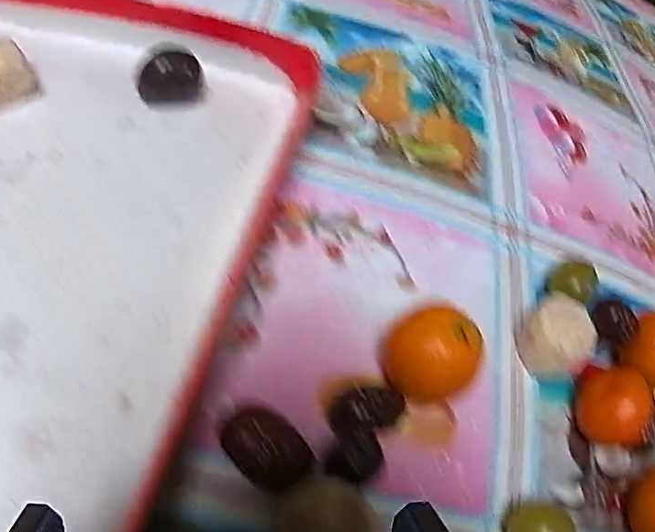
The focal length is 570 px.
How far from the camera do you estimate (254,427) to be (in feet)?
0.535

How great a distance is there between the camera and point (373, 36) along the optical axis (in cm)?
33.4

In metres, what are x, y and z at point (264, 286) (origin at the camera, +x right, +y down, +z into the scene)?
(-0.024, 0.008, 0.212)

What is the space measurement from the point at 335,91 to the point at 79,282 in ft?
0.560

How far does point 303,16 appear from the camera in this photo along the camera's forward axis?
32.7cm

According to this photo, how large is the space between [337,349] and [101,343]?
3.33 inches

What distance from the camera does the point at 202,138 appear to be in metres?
0.242

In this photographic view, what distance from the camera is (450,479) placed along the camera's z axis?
0.625 ft

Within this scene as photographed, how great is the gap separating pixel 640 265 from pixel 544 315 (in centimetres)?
11.9

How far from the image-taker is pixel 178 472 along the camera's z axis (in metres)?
0.165

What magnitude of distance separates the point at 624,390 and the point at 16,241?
0.244m

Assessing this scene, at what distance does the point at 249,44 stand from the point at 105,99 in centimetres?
7.3

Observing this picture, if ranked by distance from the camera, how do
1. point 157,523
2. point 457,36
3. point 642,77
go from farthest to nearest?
point 642,77 → point 457,36 → point 157,523

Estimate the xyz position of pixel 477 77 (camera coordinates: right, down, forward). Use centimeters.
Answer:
(9.8, -12.2, 34.1)

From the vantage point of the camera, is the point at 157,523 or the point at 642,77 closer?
the point at 157,523

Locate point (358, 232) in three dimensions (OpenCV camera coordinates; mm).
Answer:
(13, -14, 240)

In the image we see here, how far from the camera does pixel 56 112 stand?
0.229 metres

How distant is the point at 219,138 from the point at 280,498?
0.508 ft

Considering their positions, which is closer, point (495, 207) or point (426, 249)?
point (426, 249)

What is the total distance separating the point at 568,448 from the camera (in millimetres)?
213

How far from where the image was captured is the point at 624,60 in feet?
1.504

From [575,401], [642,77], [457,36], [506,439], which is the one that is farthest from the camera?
[642,77]
